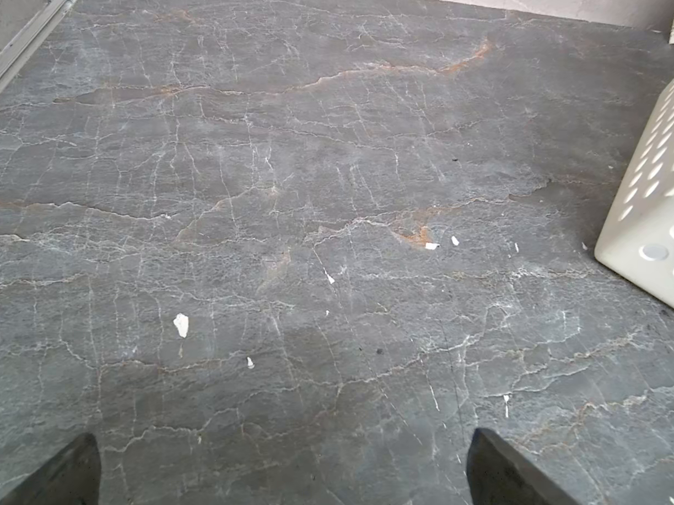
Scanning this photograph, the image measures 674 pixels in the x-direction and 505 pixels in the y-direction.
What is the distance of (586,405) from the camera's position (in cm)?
17.2

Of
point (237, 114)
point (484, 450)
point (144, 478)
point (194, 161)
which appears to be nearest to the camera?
point (484, 450)

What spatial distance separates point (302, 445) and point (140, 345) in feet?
0.249

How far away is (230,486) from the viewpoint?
12.6cm

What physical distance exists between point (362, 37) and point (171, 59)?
0.156m

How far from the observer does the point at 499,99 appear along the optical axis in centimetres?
29.2

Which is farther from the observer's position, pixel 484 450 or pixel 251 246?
pixel 251 246

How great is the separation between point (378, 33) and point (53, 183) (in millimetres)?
270

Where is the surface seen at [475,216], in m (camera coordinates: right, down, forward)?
(0.075, -0.019, 0.220)

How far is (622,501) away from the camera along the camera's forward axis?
153mm

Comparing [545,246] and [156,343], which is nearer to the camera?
[156,343]

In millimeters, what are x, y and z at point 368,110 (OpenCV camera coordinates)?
(19, -90, 258)

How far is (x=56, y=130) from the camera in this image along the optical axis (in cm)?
19.9

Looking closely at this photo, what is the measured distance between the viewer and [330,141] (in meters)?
0.235

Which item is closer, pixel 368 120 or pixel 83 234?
pixel 83 234

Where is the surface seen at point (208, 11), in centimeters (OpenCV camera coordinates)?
(-11.0, -19.0, 30.0)

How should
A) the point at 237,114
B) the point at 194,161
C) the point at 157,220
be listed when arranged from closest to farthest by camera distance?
the point at 157,220, the point at 194,161, the point at 237,114

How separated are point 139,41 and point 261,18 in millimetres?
101

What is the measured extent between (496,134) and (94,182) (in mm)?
252

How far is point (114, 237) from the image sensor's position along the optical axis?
0.168 m

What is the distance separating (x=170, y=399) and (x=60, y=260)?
0.084 metres

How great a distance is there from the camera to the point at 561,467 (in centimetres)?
15.5

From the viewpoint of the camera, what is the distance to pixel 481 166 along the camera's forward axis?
24.5 cm
